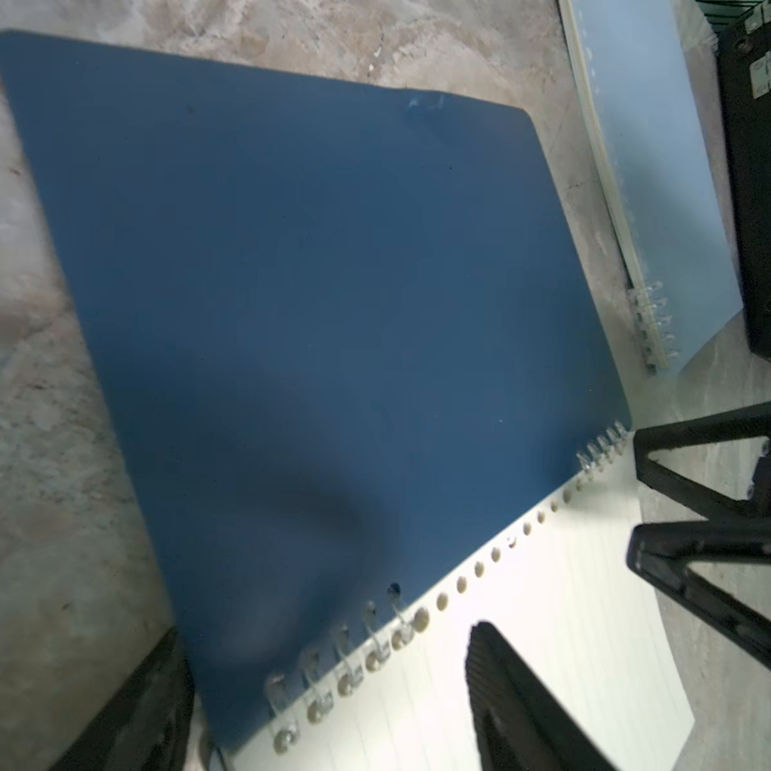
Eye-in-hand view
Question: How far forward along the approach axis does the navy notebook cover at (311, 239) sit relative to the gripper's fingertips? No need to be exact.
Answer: About 7 centimetres.

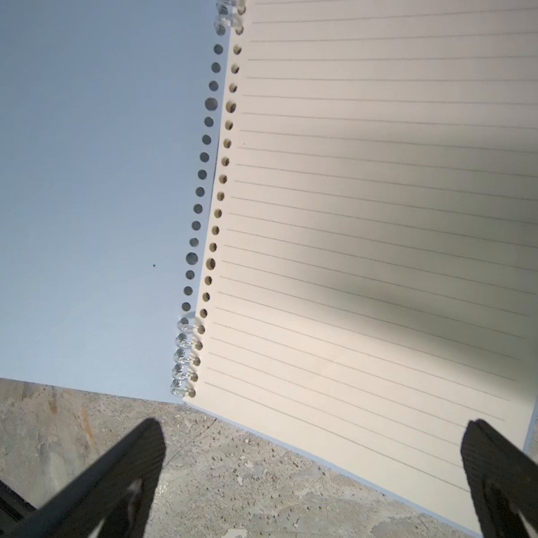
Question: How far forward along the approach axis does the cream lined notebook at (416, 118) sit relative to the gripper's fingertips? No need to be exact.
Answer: About 10 centimetres.

